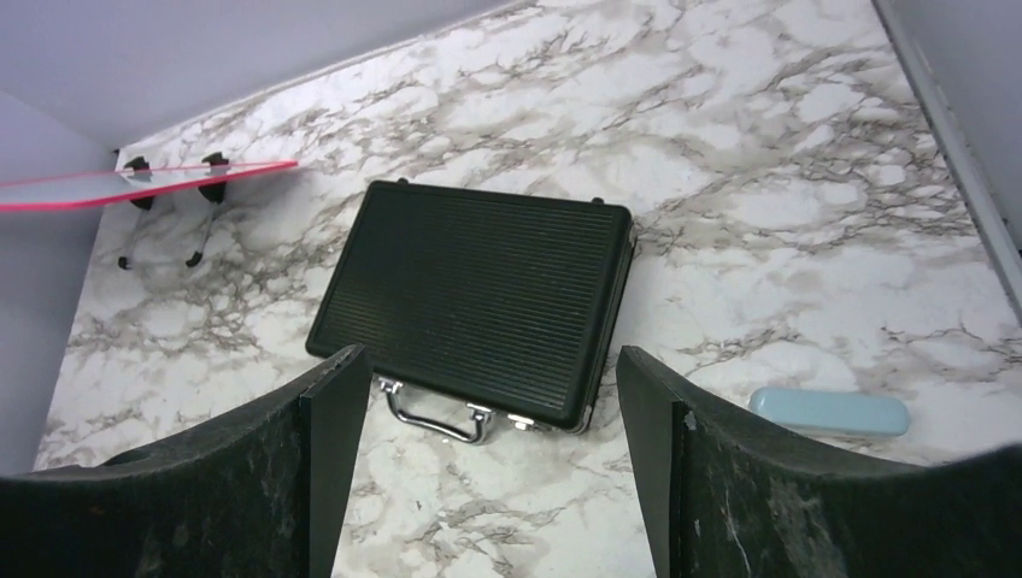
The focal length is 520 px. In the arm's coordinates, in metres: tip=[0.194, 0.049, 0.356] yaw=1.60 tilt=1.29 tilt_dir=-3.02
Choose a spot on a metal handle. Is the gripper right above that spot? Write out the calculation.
Metal handle: pixel (392, 385)
Spot straight below the gripper: (642, 461)
Offset right in the image ≈ -0.234 m
Offset up in the image ≈ 0.079 m
Image right, in the arm's axes = (cos(yaw), sin(yaw)) = (cos(1.60), sin(1.60)) = (-0.029, 1.000)
Image up, in the arm's axes = (-sin(yaw), cos(yaw)) = (-1.000, -0.029)
Move = offset right · image right + offset up · image up = -0.234 · (-0.029, 1.000) + 0.079 · (-1.000, -0.029) = (-0.072, -0.236) m
Target = tip + move = (0.194, 0.049) + (-0.072, -0.236) = (0.122, -0.187) m
Distance to move = √((-0.072)² + (-0.236)²) = 0.247 m
Lined up (within 0.02 m)? 0.247 ≥ 0.02, so no
